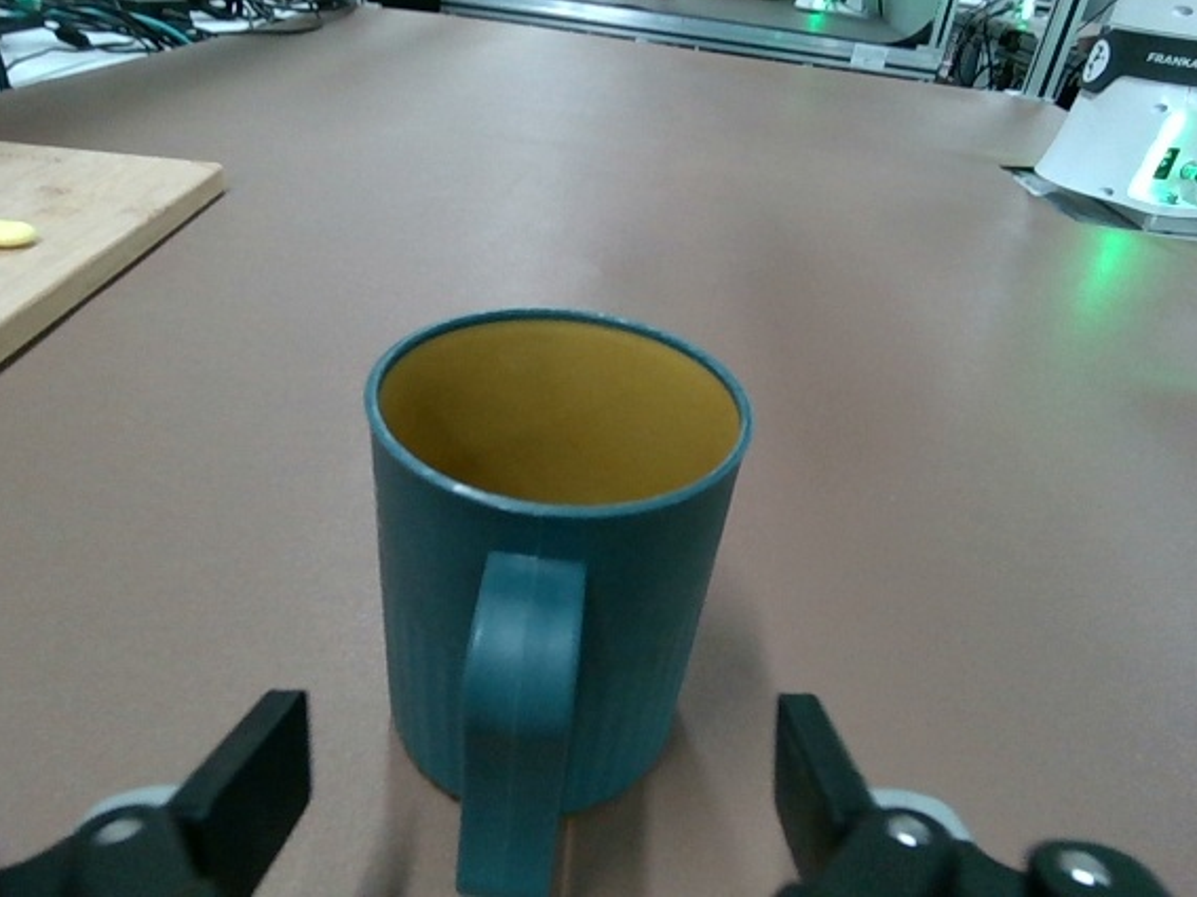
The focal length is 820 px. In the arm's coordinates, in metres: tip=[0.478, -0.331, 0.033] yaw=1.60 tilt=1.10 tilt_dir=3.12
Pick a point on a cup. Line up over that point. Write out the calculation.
Cup: pixel (632, 560)
Where the gripper would land: (544, 708)
Gap right in the picture ≈ 0.014 m
Gap up in the picture ≈ 0.007 m
Picture right, in the arm's axes = (cos(yaw), sin(yaw)) = (cos(1.60), sin(1.60)) = (-0.029, 1.000)
Picture up, in the arm's axes = (-sin(yaw), cos(yaw)) = (-1.000, -0.029)
Move = gap right · picture right + gap up · picture up = 0.014 · (-0.029, 1.000) + 0.007 · (-1.000, -0.029) = (-0.007, 0.014) m
Target = tip + move = (0.478, -0.331) + (-0.007, 0.014) = (0.471, -0.317) m
Distance to move = √((-0.007)² + 0.014²) = 0.016 m
Lined up before the move (within 0.02 m)? 0.016 < 0.02, so yes
